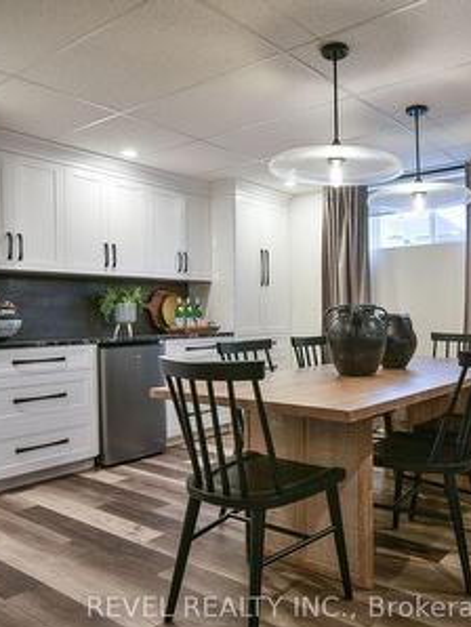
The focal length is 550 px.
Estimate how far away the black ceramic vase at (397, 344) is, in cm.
297.1
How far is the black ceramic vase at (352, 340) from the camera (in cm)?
261.3
